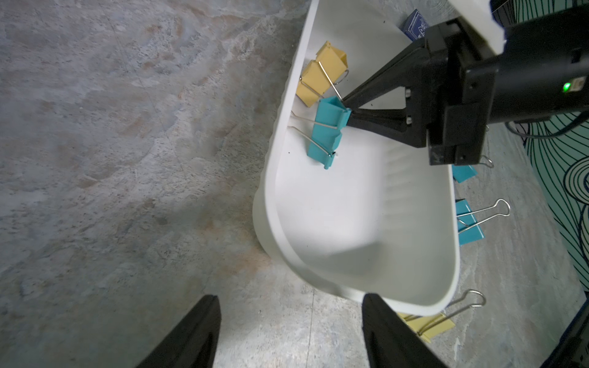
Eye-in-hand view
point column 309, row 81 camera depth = 20 cm
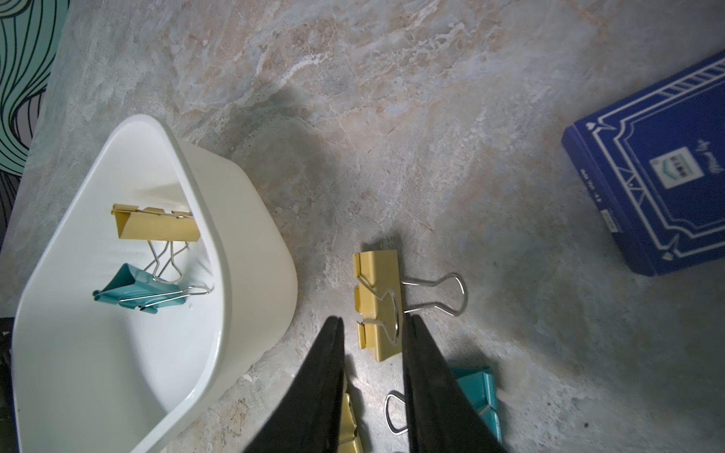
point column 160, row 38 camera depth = 28 cm
